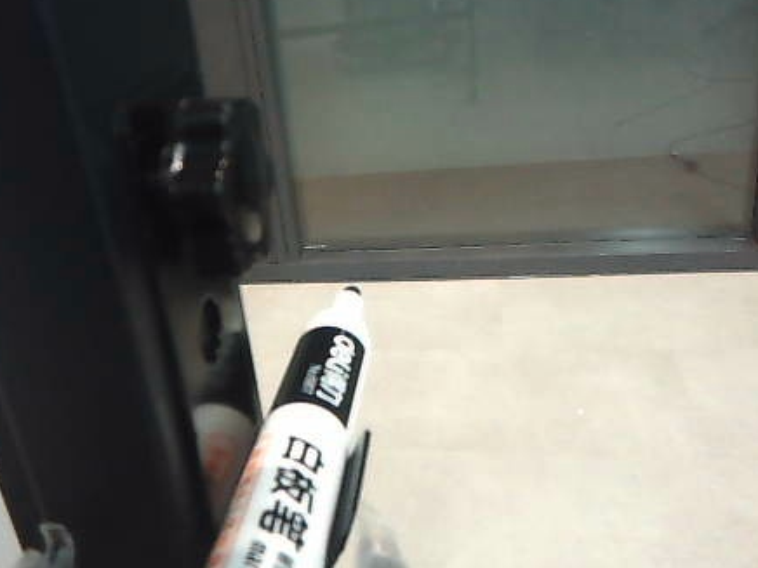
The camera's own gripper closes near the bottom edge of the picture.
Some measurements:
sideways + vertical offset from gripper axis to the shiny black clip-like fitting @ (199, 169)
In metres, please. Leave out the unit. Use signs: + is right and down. (-0.002, -0.042)
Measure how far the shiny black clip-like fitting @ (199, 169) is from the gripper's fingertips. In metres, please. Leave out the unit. 0.047
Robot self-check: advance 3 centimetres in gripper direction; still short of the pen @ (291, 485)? no
